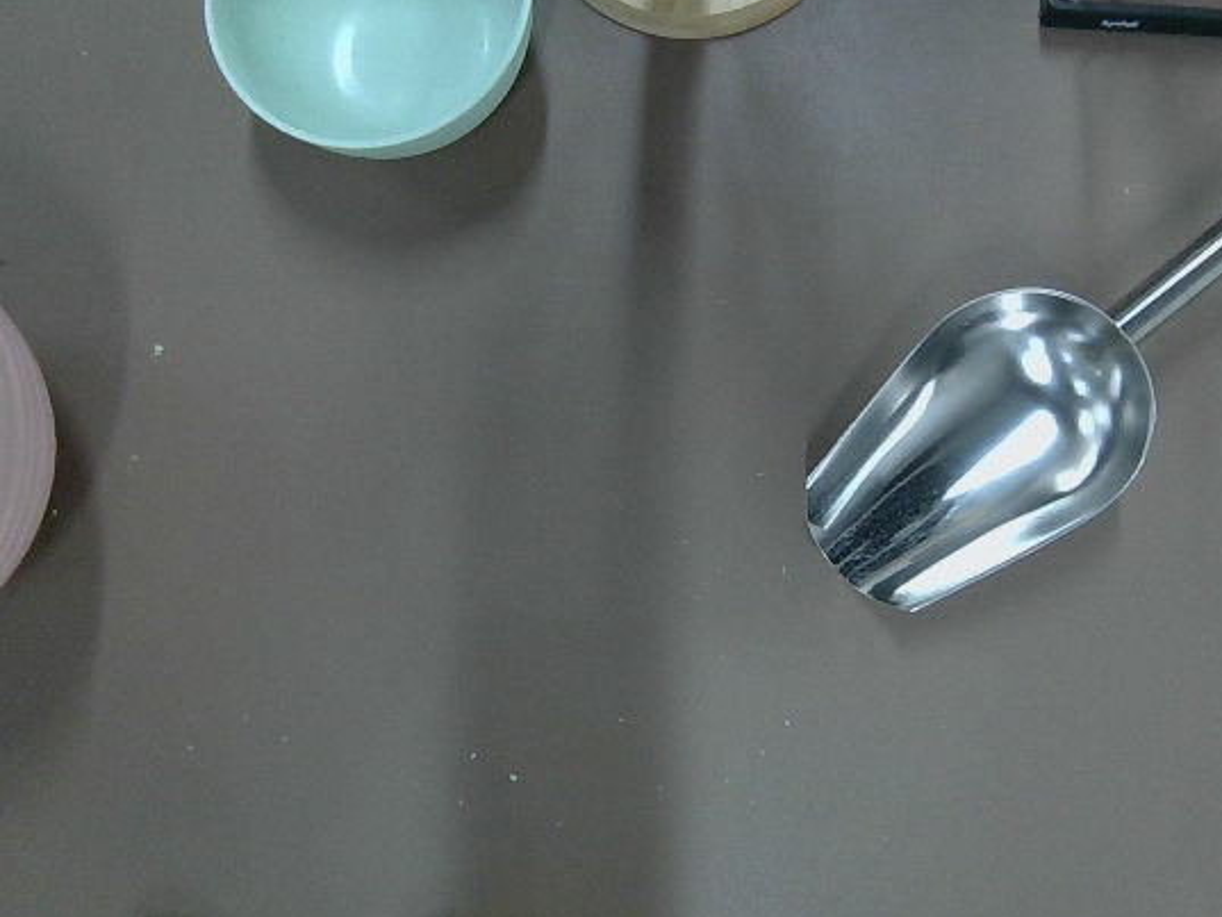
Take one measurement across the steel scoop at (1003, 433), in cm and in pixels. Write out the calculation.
Real size: about 19.9 cm
Endpoints: (853, 584), (1205, 232)
Apparent size = sqrt((1205 - 853)^2 + (584 - 232)^2) = 498 px
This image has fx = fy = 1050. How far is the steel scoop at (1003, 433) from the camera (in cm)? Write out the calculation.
Distance from the camera = focal length * real size / apparent size = 1050 * 19.9 / 498 = 42.0 cm
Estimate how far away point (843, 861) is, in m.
0.435
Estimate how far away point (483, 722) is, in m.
0.447
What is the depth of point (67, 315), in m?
0.474
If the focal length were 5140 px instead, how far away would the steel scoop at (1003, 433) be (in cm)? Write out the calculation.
Distance from the camera = focal length * real size / apparent size = 5140 * 19.9 / 498 = 205.4 cm
